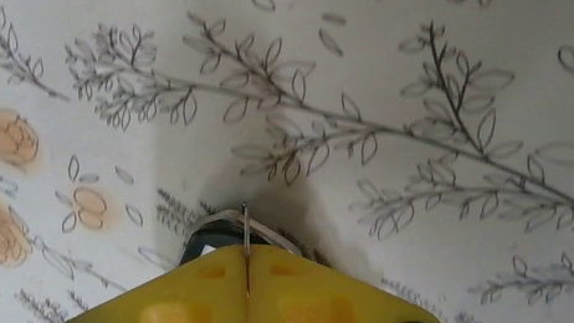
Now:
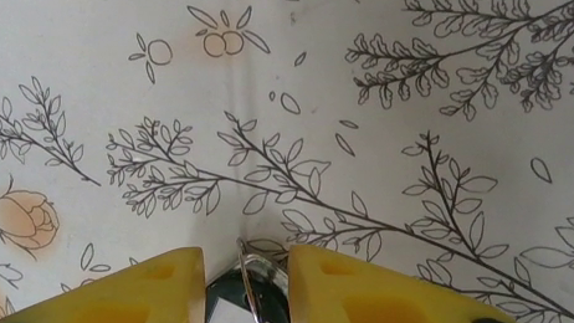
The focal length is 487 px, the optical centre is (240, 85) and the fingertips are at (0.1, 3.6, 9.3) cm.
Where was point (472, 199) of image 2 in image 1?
[483, 96]
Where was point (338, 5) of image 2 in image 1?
out of view
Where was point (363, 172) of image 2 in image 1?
[354, 72]
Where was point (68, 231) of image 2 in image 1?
[49, 145]
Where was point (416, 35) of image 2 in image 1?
out of view
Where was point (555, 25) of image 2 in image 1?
out of view
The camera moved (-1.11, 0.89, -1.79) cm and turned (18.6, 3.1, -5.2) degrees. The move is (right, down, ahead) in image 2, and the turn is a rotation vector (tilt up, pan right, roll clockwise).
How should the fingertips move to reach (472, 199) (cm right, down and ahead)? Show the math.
Match in image 1: (483, 96)
Lens distortion: small
Corrected for the turn = (483, 96) rotated by (-18.6, -3.1, 5.2) degrees = (457, 281)
Disparity in y = 281 - 199 = 82 px
Pixels from centre = 281 - 85 = 196 px
Depth = (focal length × move down - pixels from centre × move ahead) / disparity = (487 × 0.89 - 196 × (-1.79)) / 82 = (433.43 - (-350.84)) / 82 = 784.27 / 82 = 9.6 cm
Right of the camera = (x - centre x) × depth / focal length = (472 - 240) × 9.6 / 487 = 4.6 cm
Down from the camera = (y - centre y) × depth / focal length = (199 - 85) × 9.6 / 487 = 2.2 cm
Offset = (right, down, depth) - fingertips = (4.6, 2.2, 9.6) - (0.1, 3.6, 9.3) = (4.5, -1.4, 0.3) cm
Is that point where the fingertips would close? maybe
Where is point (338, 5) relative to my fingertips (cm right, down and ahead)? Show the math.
Match in image 1: out of view, so can't triangulate
Estimated depth ≈ 9.7 cm
Right of the camera = (x - centre x) × depth / focal length = (338 - 240) × 9.7 / 487 = 2.0 cm
Down from the camera = (y - centre y) × depth / focal length = (5 - 85) × 9.7 / 487 = -1.6 cm
Offset = (right, down, depth) - fingertips = (2.0, -1.6, 9.7) - (0.1, 3.6, 9.3) = (1.9, -5.2, 0.4) cm
Is that point where the fingertips would close? no
